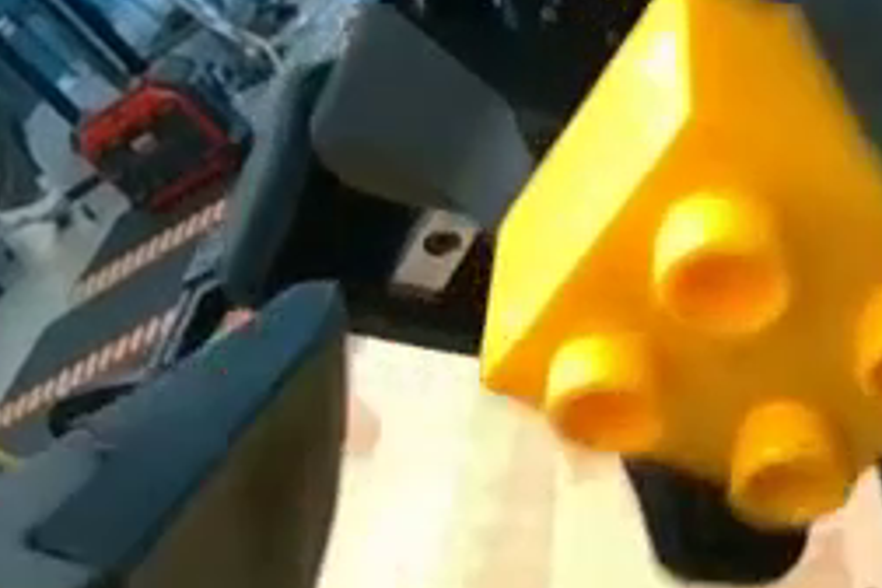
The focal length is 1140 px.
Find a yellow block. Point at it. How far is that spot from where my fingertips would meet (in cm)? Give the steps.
Where the fingertips would meet: pixel (621, 338), depth ≈ 11.0 cm
Yellow block: pixel (743, 323), depth ≈ 7.4 cm
Forward = object depth - fingertip depth = 7.4 - 11.0 = -3.6 cm
Right of the fingertips ≈ 0.5 cm
Down from the fingertips ≈ -0.7 cm
Total distance = √(forward² + right² + down²) = √((-3.6)² + 0.5² + (-0.7)²) = 3.7 cm
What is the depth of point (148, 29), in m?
4.394
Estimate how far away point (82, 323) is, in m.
3.606
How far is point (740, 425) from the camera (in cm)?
8.1
